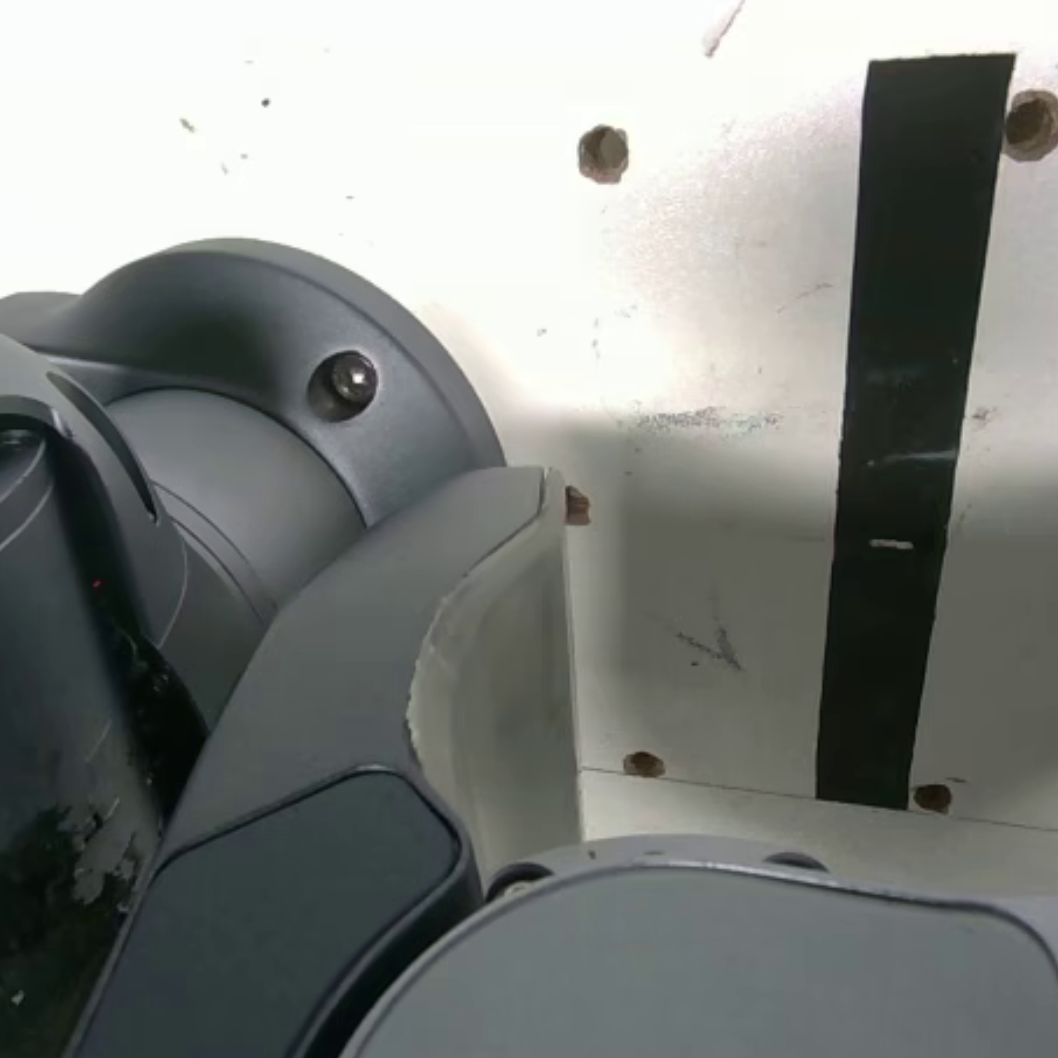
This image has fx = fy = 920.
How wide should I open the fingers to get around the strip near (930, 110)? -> roughly 1.9 cm
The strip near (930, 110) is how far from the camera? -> The depth is 13.4 cm.
